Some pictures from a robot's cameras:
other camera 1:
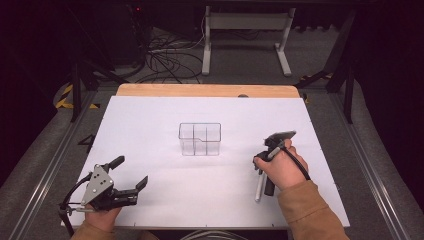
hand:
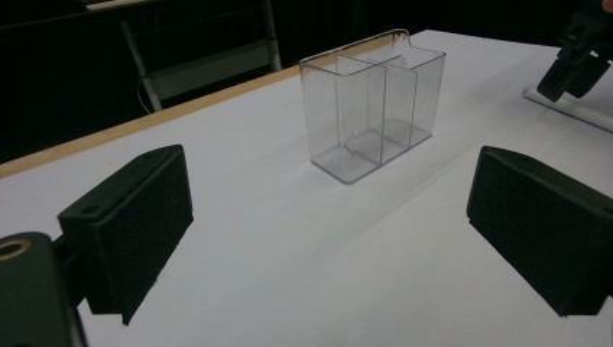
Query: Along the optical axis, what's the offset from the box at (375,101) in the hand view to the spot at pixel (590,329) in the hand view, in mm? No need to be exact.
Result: -89
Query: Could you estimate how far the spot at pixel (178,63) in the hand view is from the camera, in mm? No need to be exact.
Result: 1823
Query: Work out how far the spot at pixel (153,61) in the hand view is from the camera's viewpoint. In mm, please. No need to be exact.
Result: 1770
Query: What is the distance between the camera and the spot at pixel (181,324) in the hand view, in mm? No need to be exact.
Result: 195
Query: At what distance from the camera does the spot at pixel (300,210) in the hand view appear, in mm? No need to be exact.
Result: 268
